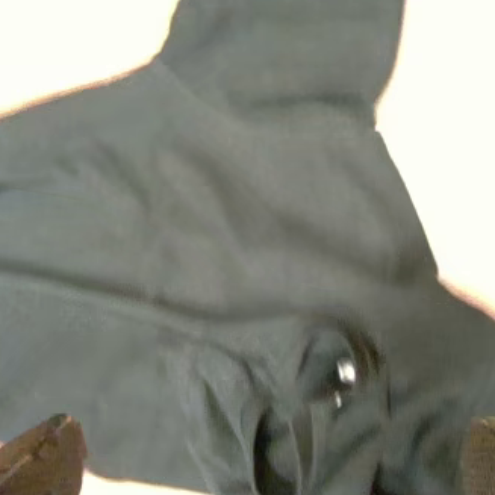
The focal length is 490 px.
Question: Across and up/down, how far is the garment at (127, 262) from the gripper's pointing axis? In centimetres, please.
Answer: Move 10.6 cm to the left and 7.6 cm down.

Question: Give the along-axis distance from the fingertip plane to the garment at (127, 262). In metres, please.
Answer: I'd say 0.251 m.

